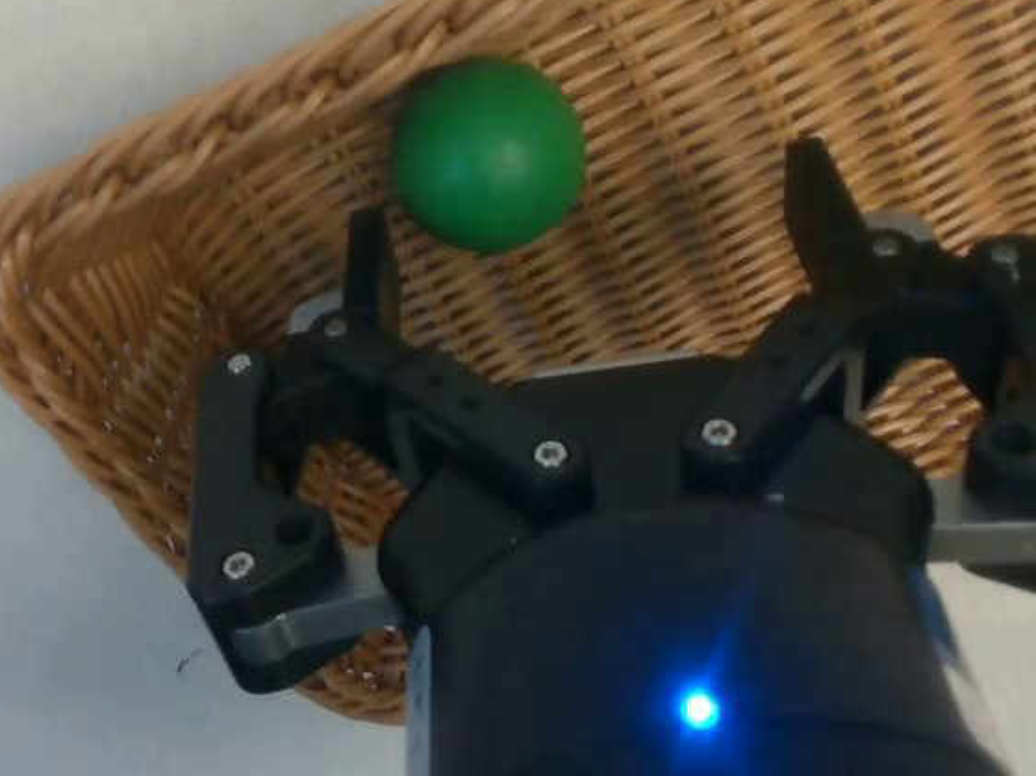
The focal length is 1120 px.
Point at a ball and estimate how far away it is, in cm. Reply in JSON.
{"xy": [486, 154], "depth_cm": 23.7}
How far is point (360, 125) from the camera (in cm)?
27.2
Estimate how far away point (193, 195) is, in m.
0.271
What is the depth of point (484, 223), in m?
0.245
